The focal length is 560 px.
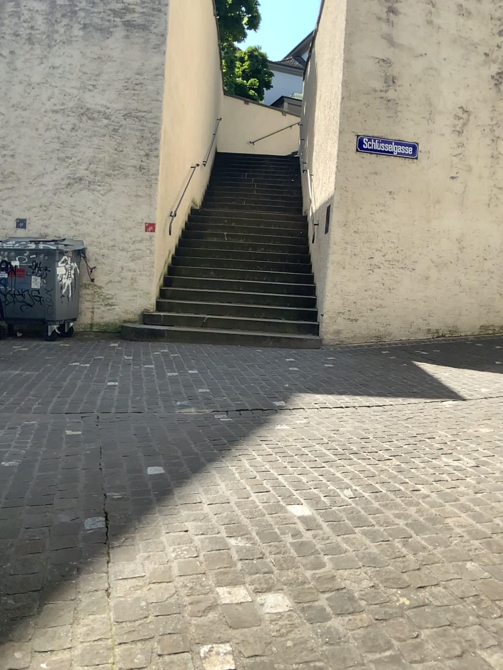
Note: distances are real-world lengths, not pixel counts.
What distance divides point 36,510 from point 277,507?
100cm

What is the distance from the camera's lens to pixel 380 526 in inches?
89.1

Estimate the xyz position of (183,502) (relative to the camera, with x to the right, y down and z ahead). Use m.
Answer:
(-0.30, 0.73, 2.40)

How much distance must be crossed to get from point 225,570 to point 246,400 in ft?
8.83

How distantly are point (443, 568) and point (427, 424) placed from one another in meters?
1.99

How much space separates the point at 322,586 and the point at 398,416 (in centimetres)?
245

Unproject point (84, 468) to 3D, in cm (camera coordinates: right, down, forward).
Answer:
(-84, 68, 278)

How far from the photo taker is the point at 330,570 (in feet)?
6.27

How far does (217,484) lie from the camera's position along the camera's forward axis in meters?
2.64

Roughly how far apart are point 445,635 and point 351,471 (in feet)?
4.27

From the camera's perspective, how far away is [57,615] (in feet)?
5.22

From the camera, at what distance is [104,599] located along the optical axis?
1.67m

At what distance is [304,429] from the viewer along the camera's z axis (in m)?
3.71

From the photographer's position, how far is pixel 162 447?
3.20 metres

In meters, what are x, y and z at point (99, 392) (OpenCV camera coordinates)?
(-1.27, 0.49, 4.61)

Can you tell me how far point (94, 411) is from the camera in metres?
4.01

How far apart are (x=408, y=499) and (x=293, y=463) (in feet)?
2.21

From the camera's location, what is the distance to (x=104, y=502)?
2359mm
